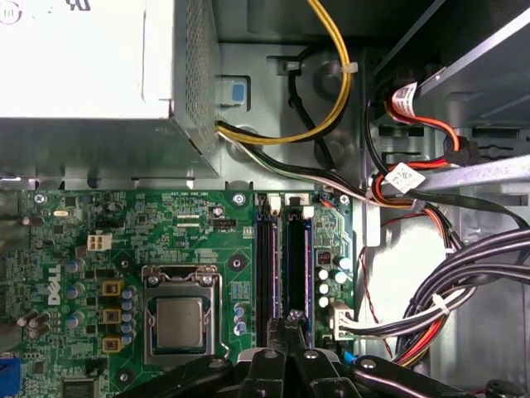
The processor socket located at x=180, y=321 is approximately 1.2in in width.
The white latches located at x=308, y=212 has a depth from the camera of 8.1in.
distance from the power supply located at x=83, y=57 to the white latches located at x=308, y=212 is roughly 5.9in
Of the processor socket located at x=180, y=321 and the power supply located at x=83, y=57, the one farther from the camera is the processor socket.
